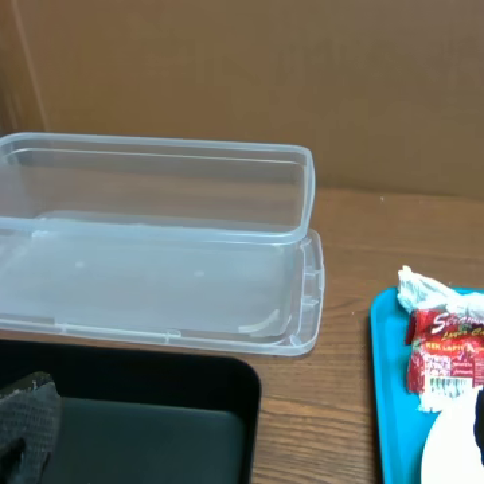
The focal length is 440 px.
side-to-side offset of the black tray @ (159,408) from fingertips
left: 7.2 centimeters
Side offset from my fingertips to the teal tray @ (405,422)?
right: 8.8 centimeters
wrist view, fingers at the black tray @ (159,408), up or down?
down
